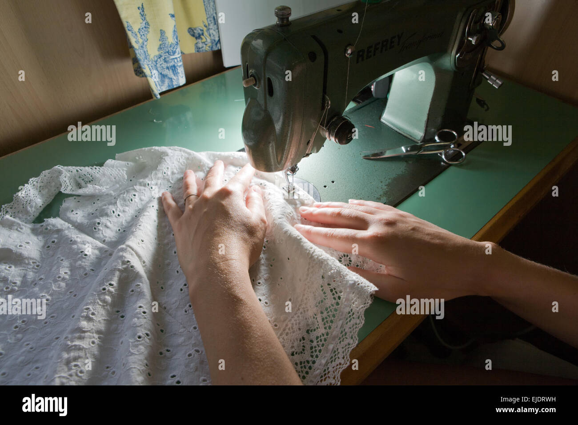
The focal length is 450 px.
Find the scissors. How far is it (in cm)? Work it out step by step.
Location: (421, 149)
Edge pixels: (361, 155), (460, 149)
Size in the image = sqrt((460 - 361)**2 + (155 - 149)**2) = 99 px
True size ~ 13.5 cm
Distance = focal length * true size / size in the image = 450 * 13.5 / 99 = 61.4 cm
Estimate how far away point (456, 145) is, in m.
0.623
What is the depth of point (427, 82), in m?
0.589
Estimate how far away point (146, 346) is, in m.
0.382
